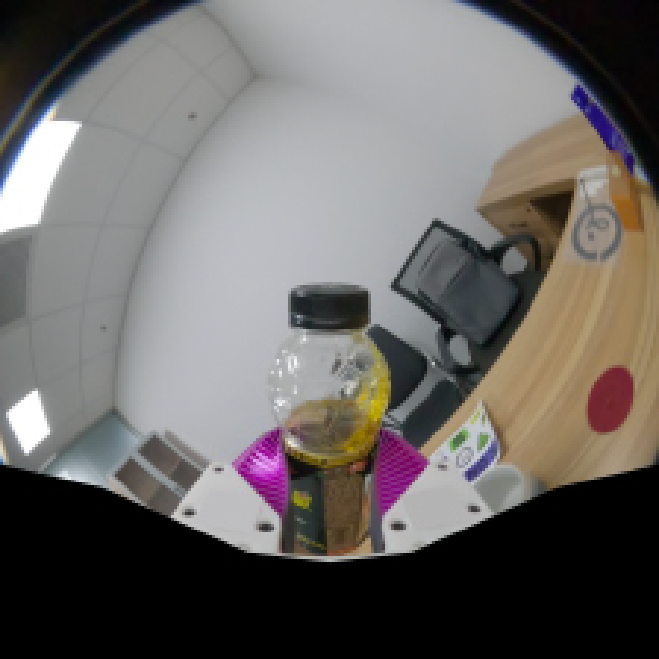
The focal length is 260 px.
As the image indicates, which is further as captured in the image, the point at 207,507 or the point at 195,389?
the point at 195,389

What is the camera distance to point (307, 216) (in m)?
1.443

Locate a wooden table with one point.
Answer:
(566, 177)

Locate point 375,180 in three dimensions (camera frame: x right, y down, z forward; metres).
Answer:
(0.265, -0.886, 1.352)

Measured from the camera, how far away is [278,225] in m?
1.471

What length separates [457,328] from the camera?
969mm

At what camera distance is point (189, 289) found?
1628mm

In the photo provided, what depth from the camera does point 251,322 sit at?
64.18 inches

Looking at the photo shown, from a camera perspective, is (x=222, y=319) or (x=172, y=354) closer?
(x=222, y=319)

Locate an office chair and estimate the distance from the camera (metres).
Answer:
(451, 286), 0.958 metres

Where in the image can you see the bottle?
(330, 398)

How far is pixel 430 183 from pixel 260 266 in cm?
119.2

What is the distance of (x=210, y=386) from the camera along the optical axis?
1783 millimetres

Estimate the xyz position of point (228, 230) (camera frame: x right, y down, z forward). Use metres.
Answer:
(-0.677, -0.638, 1.509)

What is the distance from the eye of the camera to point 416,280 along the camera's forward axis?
3.426 ft

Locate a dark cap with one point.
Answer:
(328,304)

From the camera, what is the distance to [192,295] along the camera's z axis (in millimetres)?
1634

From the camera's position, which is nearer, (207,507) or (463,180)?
(207,507)

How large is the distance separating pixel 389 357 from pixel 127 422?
2895mm

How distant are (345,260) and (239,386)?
1.145 meters

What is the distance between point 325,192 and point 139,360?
6.805ft
